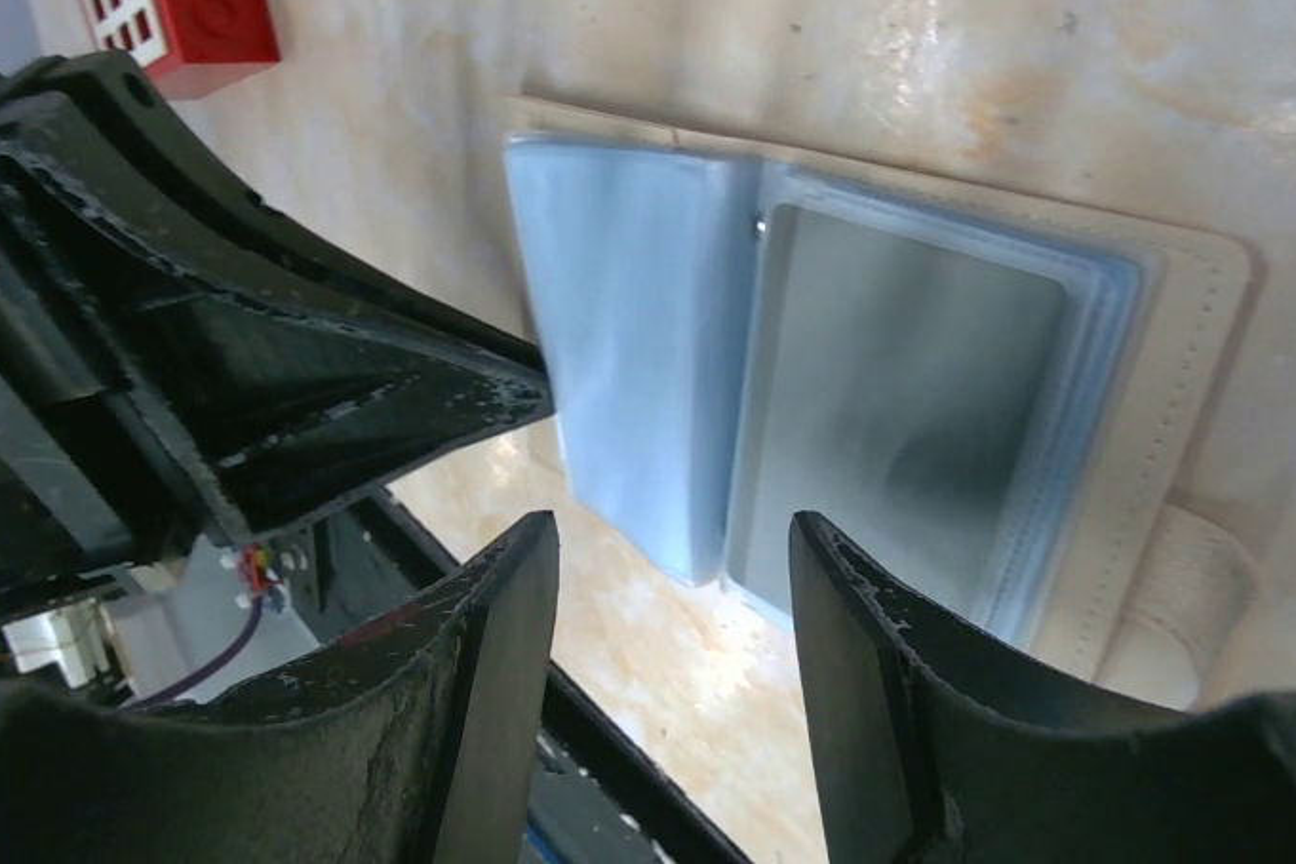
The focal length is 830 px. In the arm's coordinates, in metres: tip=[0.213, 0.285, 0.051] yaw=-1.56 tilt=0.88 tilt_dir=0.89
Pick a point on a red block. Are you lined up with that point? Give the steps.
Red block: at (176, 6)
Going straight down, the gripper lands at: (782, 472)
Gap right in the image ≈ -0.226 m
Gap up in the image ≈ 0.102 m
Image right, in the arm's axes = (cos(yaw), sin(yaw)) = (cos(-1.56), sin(-1.56)) = (0.011, -1.000)
Image up, in the arm's axes = (-sin(yaw), cos(yaw)) = (1.000, 0.011)
Move = gap right × image right + gap up × image up = -0.226 × (0.011, -1.000) + 0.102 × (1.000, 0.011) = (0.100, 0.227) m
Target = tip + move = (0.213, 0.285) + (0.100, 0.227) = (0.313, 0.512) m
Distance to move = √(0.100² + 0.227²) = 0.248 m
Lined up (within 0.02 m)? 0.248 ≥ 0.02, so no
